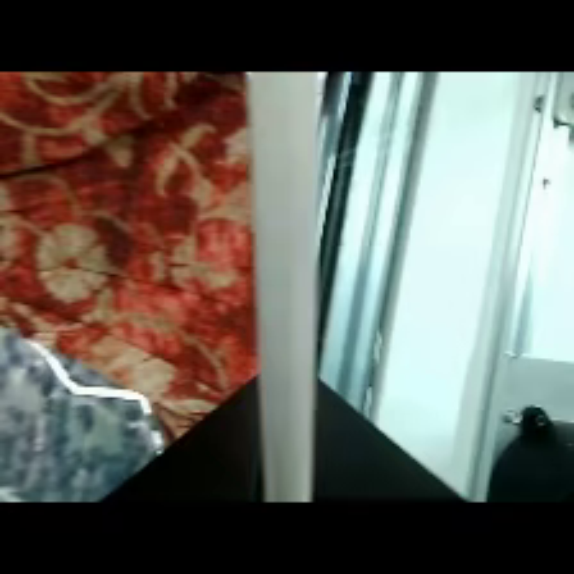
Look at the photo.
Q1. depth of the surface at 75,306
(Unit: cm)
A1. It's roughly 33.1 centimeters from the lens.

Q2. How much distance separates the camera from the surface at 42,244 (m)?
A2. Looks like 0.320 meters.

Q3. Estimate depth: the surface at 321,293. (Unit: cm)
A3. The surface at 321,293 sits about 38.7 centimeters away.

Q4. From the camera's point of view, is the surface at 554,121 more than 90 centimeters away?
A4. no

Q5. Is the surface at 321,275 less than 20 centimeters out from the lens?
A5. no

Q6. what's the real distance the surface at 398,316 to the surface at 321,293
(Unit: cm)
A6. The distance is about 5.3 centimeters.

